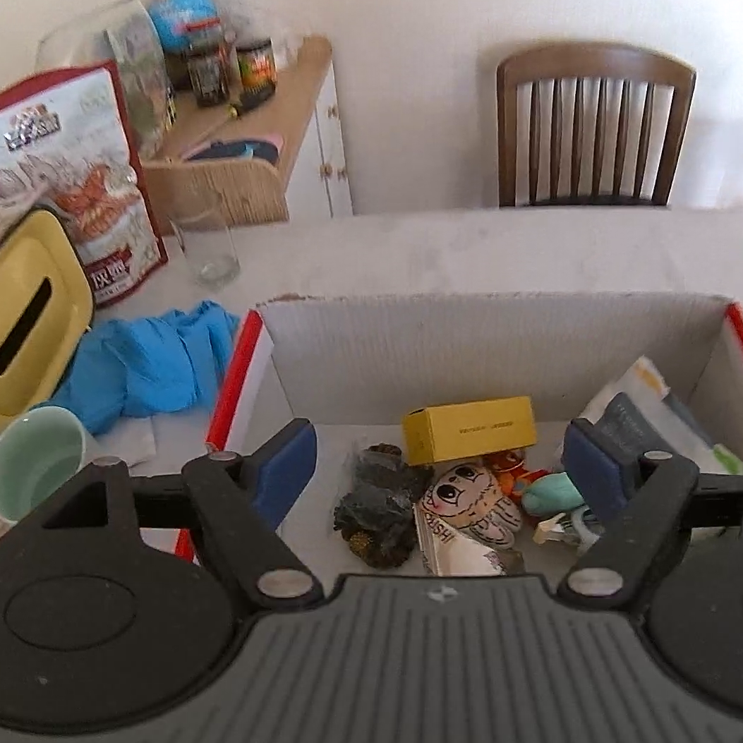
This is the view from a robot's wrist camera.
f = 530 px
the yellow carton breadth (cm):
3.2
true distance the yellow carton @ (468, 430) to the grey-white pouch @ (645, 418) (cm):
9.8
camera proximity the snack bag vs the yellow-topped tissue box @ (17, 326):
yellow-topped tissue box
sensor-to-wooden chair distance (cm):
110.7
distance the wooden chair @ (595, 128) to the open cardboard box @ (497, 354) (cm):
95.6
